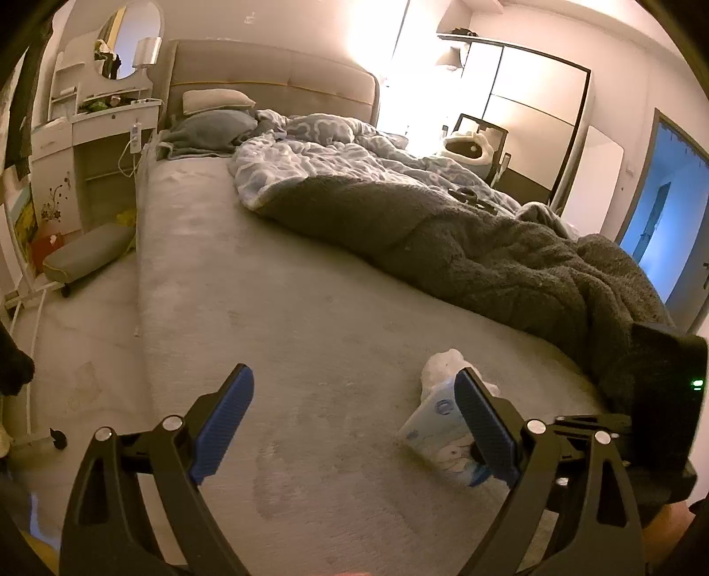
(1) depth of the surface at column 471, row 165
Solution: Estimated at 151.2 cm.
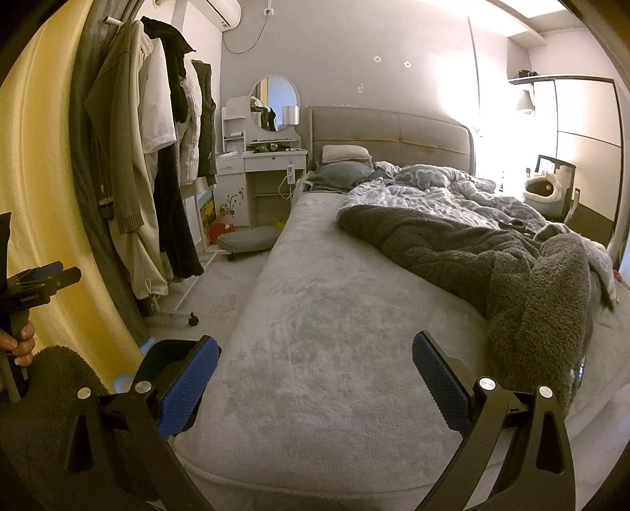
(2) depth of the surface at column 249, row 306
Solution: Estimated at 43.5 cm.
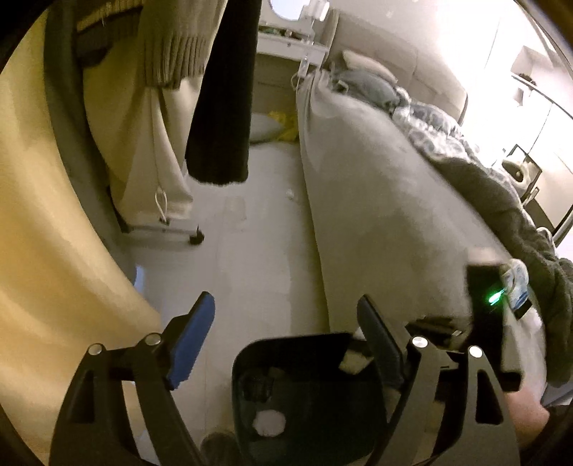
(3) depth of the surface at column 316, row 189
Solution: Estimated at 77.2 cm.
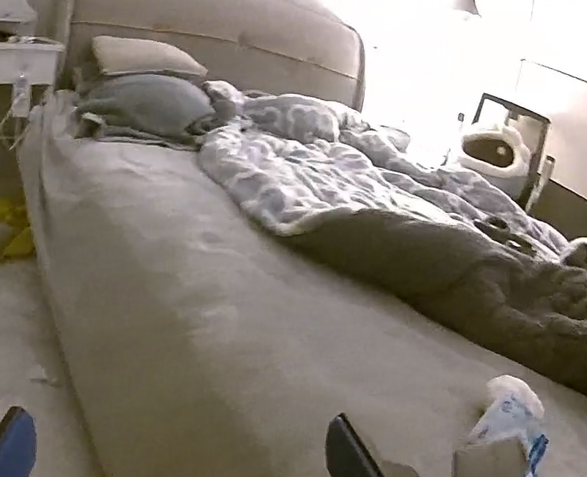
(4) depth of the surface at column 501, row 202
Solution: Estimated at 142.4 cm.
